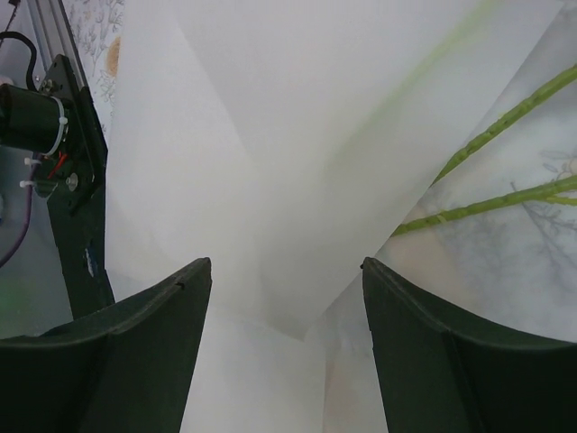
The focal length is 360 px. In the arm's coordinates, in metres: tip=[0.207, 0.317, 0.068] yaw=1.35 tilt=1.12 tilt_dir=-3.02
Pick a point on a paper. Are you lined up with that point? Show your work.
Paper: pixel (273, 152)
Spot straight below the gripper: (340, 267)
Error right in the image ≈ -0.043 m
Error up in the image ≈ 0.071 m
Image right, in the arm's axes = (cos(yaw), sin(yaw)) = (cos(1.35), sin(1.35)) = (0.219, 0.976)
Image up, in the arm's axes = (-sin(yaw), cos(yaw)) = (-0.976, 0.219)
Move = error right × image right + error up × image up = -0.043 × (0.219, 0.976) + 0.071 × (-0.976, 0.219) = (-0.079, -0.026) m
Target = tip + move = (0.207, 0.317) + (-0.079, -0.026) = (0.128, 0.291) m
Distance to move = √((-0.079)² + (-0.026)²) = 0.083 m
Lined up (within 0.02 m)? 0.083 ≥ 0.02, so no
